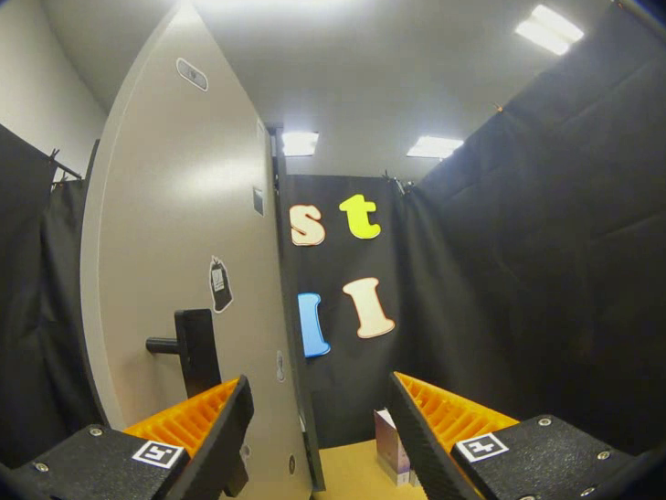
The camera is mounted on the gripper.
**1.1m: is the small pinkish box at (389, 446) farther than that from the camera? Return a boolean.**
false

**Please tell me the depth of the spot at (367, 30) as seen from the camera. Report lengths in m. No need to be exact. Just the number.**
1.5

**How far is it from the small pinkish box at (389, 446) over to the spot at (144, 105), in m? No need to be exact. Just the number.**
0.8

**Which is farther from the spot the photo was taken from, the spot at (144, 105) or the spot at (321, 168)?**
spot at (321, 168)

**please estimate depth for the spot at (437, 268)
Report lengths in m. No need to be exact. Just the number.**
1.2

